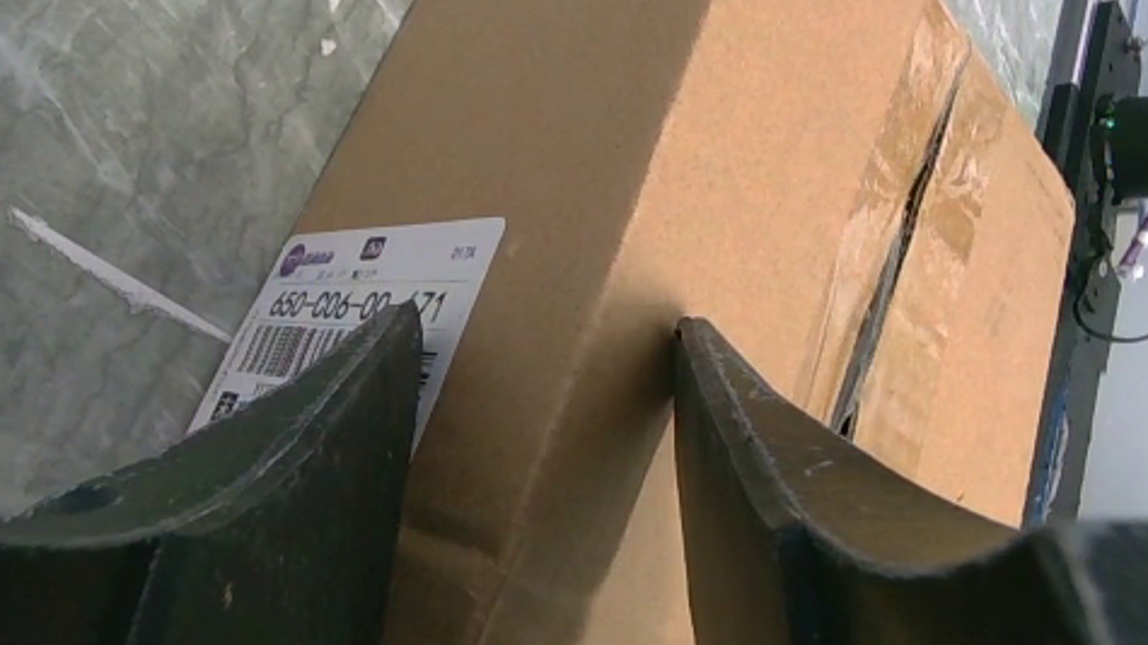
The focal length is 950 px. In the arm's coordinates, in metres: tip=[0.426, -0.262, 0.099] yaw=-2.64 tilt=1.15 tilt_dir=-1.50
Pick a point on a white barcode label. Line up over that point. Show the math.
White barcode label: pixel (329, 283)
Spot straight below the gripper: (544, 335)
Offset right in the image ≈ -0.007 m
Offset up in the image ≈ 0.008 m
Image right, in the arm's axes = (cos(yaw), sin(yaw)) = (cos(-2.64), sin(-2.64)) = (-0.877, -0.481)
Image up, in the arm's axes = (-sin(yaw), cos(yaw)) = (0.481, -0.877)
Move = offset right × image right + offset up × image up = -0.007 × (-0.877, -0.481) + 0.008 × (0.481, -0.877) = (0.010, -0.004) m
New position = tip + move = (0.426, -0.262) + (0.010, -0.004) = (0.436, -0.266) m
Length of the move = √(0.010² + (-0.004)²) = 0.011 m
Lined up before the move (within 0.02 m)? 0.011 < 0.02, so yes
